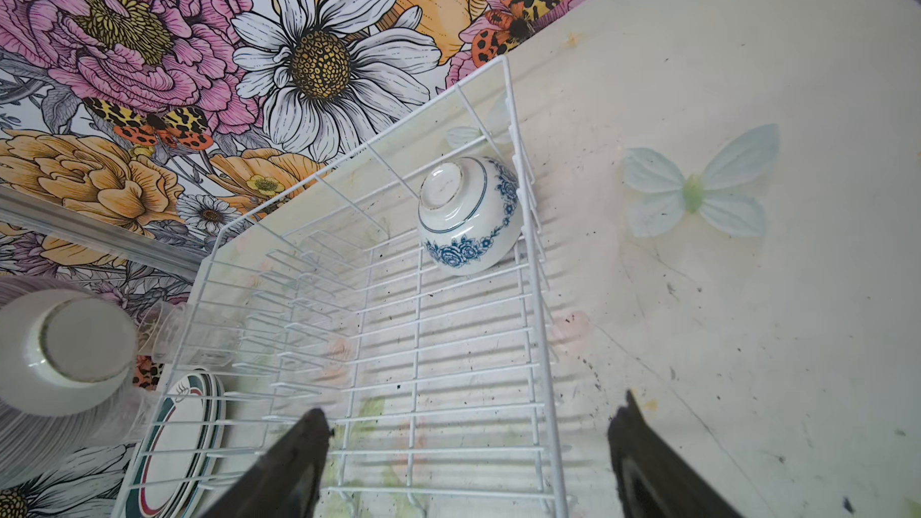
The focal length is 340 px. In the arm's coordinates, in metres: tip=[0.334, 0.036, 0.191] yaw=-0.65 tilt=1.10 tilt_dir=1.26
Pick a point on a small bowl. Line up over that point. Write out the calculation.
Small bowl: pixel (469, 212)
Spot straight below the gripper: (614, 436)
Error right in the image ≈ -0.068 m
Error up in the image ≈ 0.153 m
Image right, in the arm's axes = (cos(yaw), sin(yaw)) = (cos(-0.65), sin(-0.65)) = (0.796, -0.605)
Image up, in the arm's axes = (-sin(yaw), cos(yaw)) = (0.605, 0.796)
Move = error right * image right + error up * image up = -0.068 * (0.796, -0.605) + 0.153 * (0.605, 0.796) = (0.038, 0.163) m
Target = tip + move = (0.334, 0.036) + (0.038, 0.163) = (0.372, 0.199) m
Distance to move = sqrt(0.038^2 + 0.163^2) = 0.167 m
Lined up already (within 0.02 m)? 0.167 >= 0.02, so no
